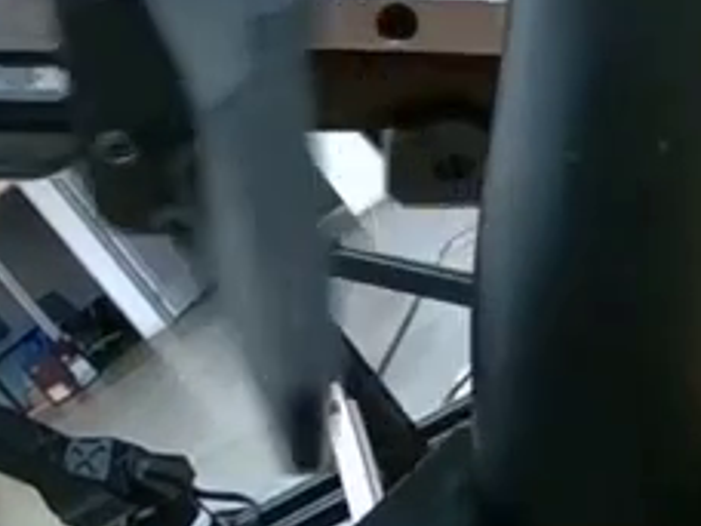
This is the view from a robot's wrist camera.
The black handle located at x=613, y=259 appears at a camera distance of 7.7cm.
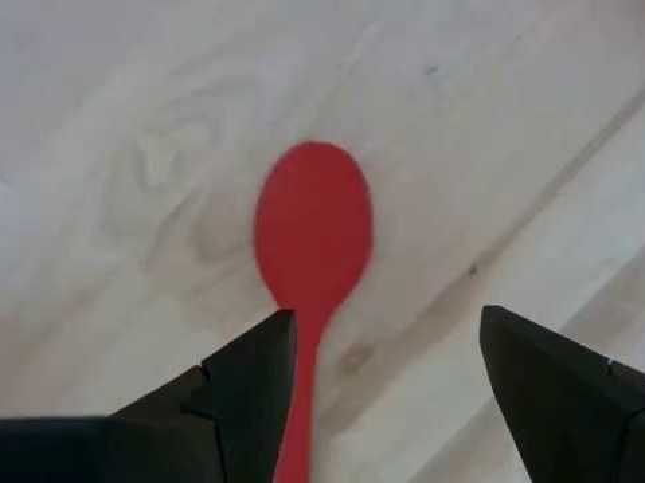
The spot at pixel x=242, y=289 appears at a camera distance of 15.8cm.
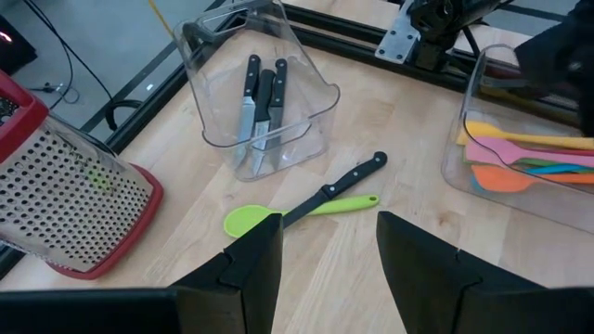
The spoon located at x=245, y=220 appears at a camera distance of 38.5cm.
